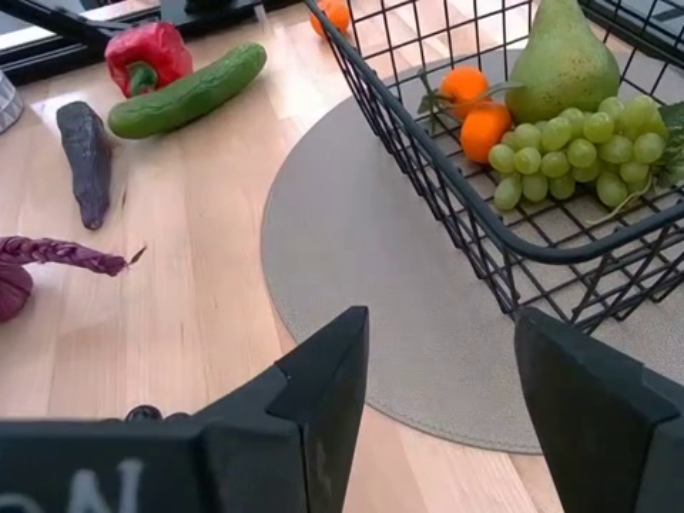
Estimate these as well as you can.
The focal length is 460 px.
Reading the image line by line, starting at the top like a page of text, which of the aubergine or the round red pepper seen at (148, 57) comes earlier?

the round red pepper

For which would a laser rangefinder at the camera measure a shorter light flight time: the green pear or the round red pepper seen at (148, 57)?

the green pear

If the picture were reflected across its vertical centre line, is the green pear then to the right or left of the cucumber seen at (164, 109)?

left

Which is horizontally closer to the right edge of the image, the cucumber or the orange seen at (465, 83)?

the orange

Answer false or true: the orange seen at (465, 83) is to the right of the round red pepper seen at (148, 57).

true

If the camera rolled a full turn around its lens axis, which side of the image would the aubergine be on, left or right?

left

